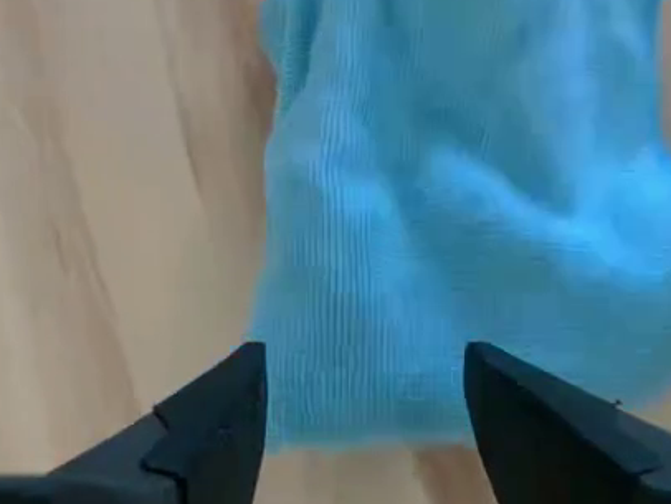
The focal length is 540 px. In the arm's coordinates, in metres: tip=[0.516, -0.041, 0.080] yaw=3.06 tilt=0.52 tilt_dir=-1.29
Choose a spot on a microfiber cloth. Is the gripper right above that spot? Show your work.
Microfiber cloth: pixel (493, 215)
Going straight down, the gripper lands at: (381, 366)
Offset right in the picture ≈ 0.029 m
Offset up in the picture ≈ 0.037 m
Picture right, in the arm's axes = (cos(yaw), sin(yaw)) = (cos(3.06), sin(3.06)) = (-0.997, 0.082)
Picture up, in the arm's axes = (-sin(yaw), cos(yaw)) = (-0.082, -0.997)
Move = offset right × picture right + offset up × picture up = 0.029 × (-0.997, 0.082) + 0.037 × (-0.082, -0.997) = (-0.032, -0.035) m
Goal = tip + move = (0.516, -0.041) + (-0.032, -0.035) = (0.484, -0.076) m
Length of the move = √((-0.032)² + (-0.035)²) = 0.047 m
Lined up (within 0.02 m)? 0.047 ≥ 0.02, so no
